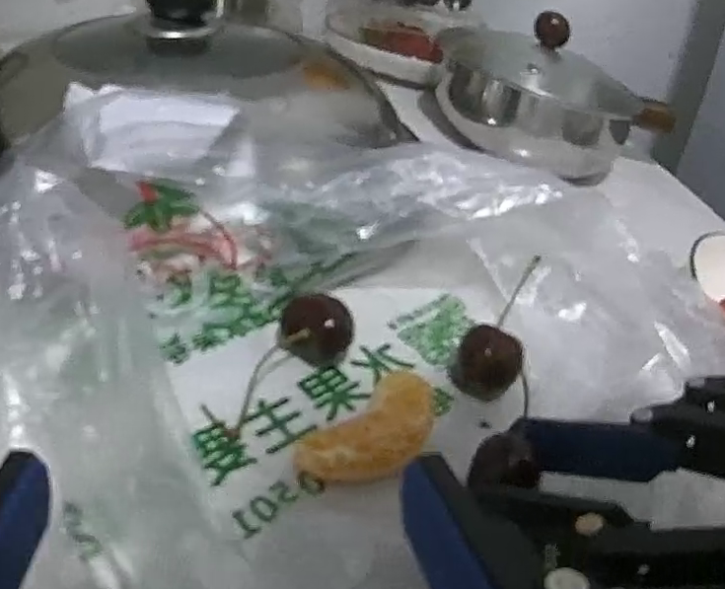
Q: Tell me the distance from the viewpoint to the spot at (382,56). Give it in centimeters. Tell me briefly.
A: Approximately 50.2 cm.
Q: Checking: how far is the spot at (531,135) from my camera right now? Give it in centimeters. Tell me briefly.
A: That's 39.1 cm.
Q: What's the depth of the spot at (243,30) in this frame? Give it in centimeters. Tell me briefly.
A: It's roughly 34.8 cm from the lens.
